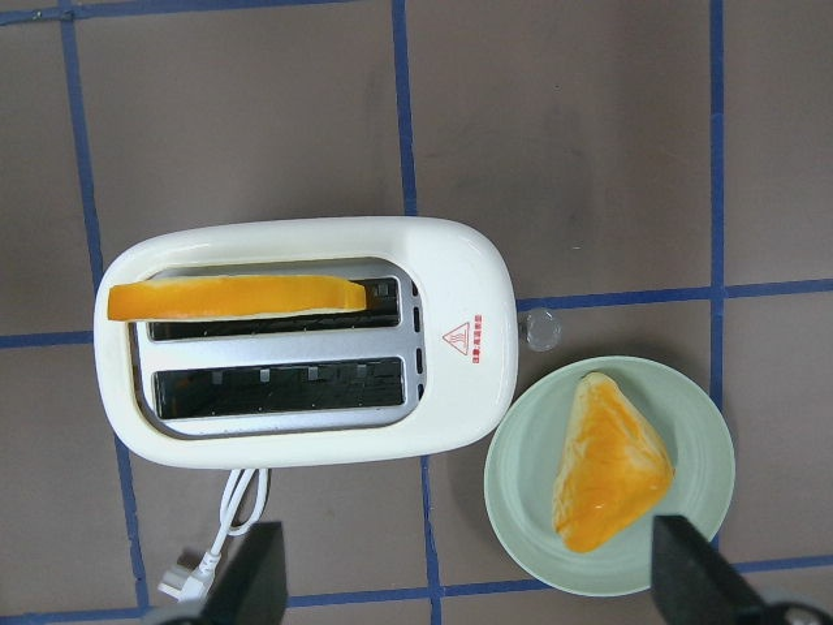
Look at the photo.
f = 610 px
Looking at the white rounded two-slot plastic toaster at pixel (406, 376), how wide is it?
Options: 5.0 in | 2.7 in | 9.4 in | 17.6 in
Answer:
5.0 in
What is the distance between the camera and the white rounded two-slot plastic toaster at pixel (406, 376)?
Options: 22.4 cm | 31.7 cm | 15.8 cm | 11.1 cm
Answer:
31.7 cm
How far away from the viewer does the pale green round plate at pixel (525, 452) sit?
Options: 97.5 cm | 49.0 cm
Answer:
49.0 cm
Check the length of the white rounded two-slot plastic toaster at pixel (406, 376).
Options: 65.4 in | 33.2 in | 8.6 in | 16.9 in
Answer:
8.6 in
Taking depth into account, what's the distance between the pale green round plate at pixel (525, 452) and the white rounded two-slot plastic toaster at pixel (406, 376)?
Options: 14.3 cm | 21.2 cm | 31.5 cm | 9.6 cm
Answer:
21.2 cm
